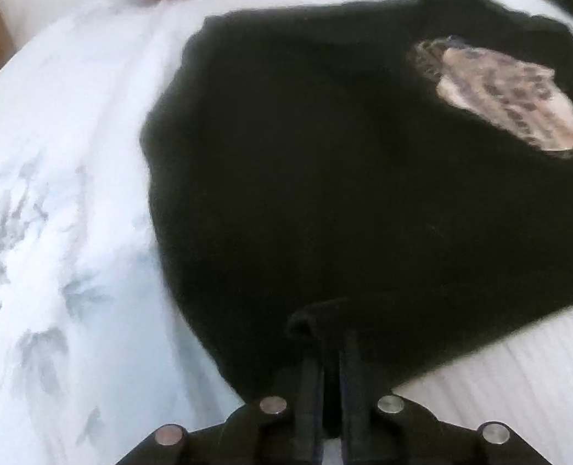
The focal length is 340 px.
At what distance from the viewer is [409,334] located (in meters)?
0.151

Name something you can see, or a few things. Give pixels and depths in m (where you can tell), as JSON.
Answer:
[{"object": "bed", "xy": [37, 204]}, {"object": "black shirt", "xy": [339, 160], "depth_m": 0.198}]

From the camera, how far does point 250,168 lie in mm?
199

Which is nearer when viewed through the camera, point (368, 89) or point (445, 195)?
point (445, 195)

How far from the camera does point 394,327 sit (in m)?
0.153

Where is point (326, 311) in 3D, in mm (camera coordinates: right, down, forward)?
(18, 37, 154)

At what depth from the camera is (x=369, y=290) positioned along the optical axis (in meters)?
0.160

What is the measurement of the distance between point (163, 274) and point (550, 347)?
22.1cm

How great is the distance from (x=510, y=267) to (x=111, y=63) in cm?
41.2

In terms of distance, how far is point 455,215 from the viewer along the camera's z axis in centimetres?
17.7

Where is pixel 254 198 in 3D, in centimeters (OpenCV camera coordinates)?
(-1.8, -1.9, 18.7)

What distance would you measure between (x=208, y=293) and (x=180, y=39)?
0.941 ft

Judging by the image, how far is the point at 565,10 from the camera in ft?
1.286

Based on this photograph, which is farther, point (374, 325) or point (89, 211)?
point (89, 211)

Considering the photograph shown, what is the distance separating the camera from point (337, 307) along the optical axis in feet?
0.509

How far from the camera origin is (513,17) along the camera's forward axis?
31.0 centimetres

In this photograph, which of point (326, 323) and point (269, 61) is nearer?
point (326, 323)

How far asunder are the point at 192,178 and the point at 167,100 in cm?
9.5
